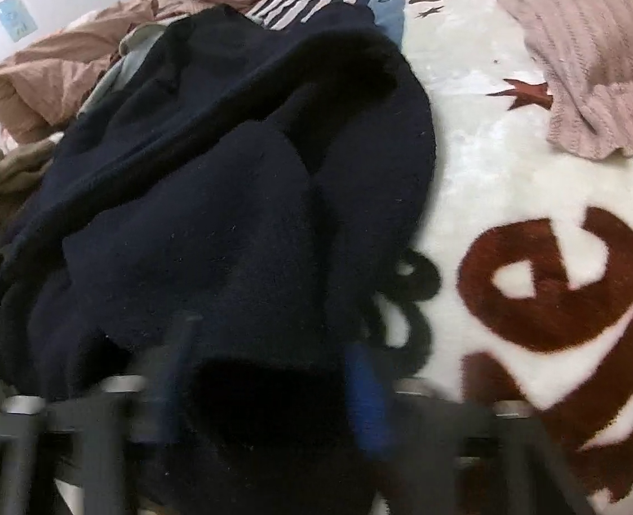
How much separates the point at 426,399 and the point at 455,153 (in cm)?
12.7

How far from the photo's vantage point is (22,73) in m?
0.478

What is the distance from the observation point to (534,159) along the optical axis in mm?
137

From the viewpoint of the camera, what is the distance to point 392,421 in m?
0.072

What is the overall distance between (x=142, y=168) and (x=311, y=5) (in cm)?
60.5

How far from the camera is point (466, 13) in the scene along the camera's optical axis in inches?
11.26

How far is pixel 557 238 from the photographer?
112mm

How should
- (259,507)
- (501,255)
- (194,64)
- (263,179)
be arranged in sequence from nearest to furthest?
(259,507), (501,255), (263,179), (194,64)

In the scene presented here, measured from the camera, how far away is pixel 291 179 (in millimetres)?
148

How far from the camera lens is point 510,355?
0.098m

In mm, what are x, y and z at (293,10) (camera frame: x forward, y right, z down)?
(598, -29, -518)

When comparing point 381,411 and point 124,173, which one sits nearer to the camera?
point 381,411

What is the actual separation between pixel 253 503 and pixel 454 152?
0.175m

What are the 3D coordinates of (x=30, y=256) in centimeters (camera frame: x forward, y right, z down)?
(18.5, -20.1, 0.4)

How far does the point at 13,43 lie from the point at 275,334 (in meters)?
3.045

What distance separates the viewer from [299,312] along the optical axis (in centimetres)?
11.5

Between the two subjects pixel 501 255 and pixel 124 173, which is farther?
pixel 124 173

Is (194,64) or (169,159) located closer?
(169,159)

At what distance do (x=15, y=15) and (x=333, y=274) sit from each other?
3186 millimetres

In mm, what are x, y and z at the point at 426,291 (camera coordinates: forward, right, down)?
(125, 41, 13)

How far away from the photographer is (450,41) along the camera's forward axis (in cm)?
25.1

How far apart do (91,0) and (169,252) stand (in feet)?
11.730

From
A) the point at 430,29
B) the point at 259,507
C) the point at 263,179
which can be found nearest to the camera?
the point at 259,507
